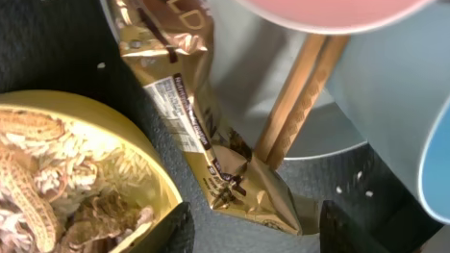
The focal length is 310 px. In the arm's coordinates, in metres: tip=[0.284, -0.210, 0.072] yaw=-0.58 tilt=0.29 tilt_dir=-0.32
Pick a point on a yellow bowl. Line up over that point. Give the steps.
Yellow bowl: pixel (71, 107)
Where the gripper would land: (236, 169)
Offset right in the image ≈ -0.060 m
Offset up in the image ≈ 0.020 m
Image right, in the arm's axes = (cos(yaw), sin(yaw)) = (cos(-0.58), sin(-0.58)) = (0.836, -0.548)
Image up, in the arm's axes = (-sin(yaw), cos(yaw)) = (0.548, 0.836)
Move = offset right * image right + offset up * image up = -0.060 * (0.836, -0.548) + 0.020 * (0.548, 0.836) = (-0.039, 0.050) m
Target = tip + move = (0.284, -0.210) + (-0.039, 0.050) = (0.245, -0.160) m
Length of the move = sqrt((-0.039)^2 + 0.050^2) = 0.063 m
Lined up already (within 0.02 m)? 0.063 >= 0.02, so no
